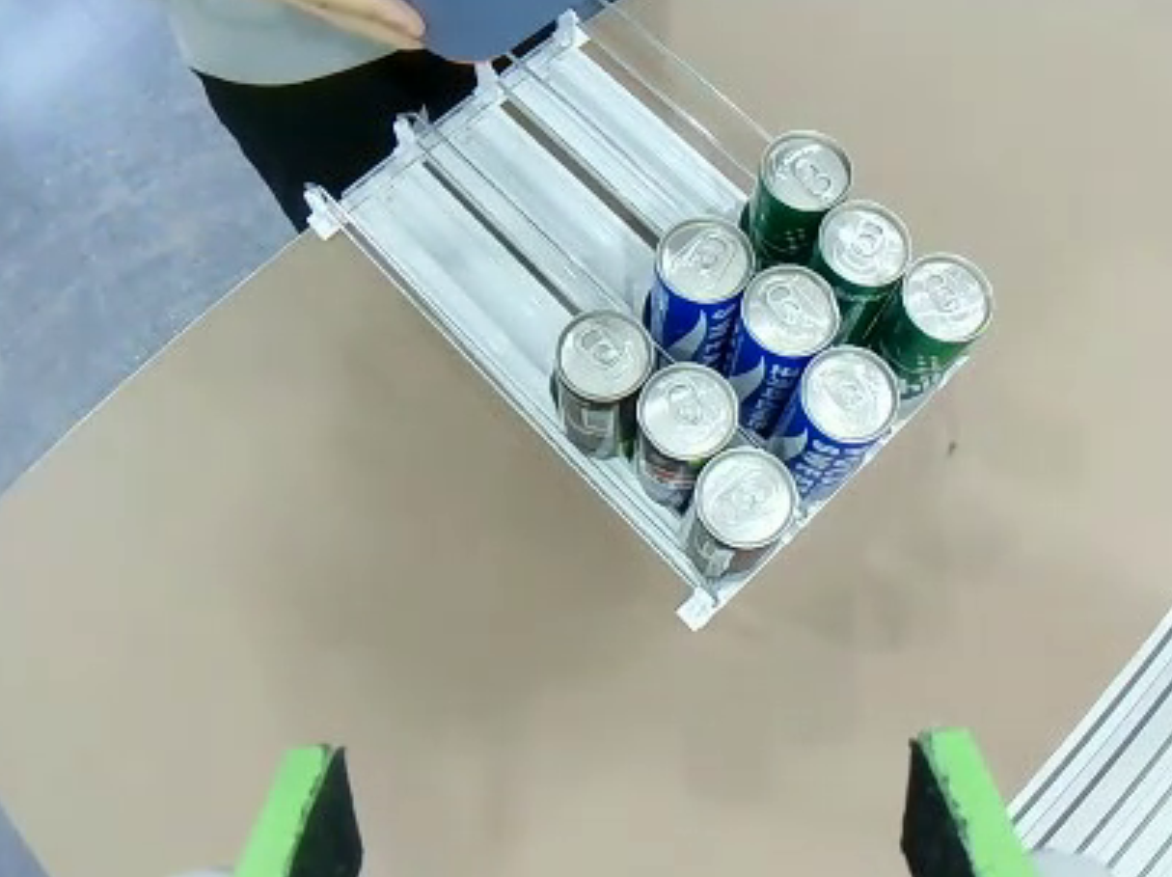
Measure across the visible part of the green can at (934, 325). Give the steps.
Physical size ~ 4.8 cm
Edge pixels: (897, 296), (968, 351)
Size in the image = sqrt((968 - 897)**2 + (351 - 296)**2) = 90 px
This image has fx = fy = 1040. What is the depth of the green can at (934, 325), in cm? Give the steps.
Distance = focal length * physical size / size in the image = 1040 * 4.8 / 90 = 55.5 cm
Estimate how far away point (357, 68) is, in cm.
74.0
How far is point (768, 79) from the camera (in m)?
0.734
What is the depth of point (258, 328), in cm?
66.9
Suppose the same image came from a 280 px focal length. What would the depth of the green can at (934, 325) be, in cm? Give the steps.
Distance = focal length * physical size / size in the image = 280 * 4.8 / 90 = 14.9 cm
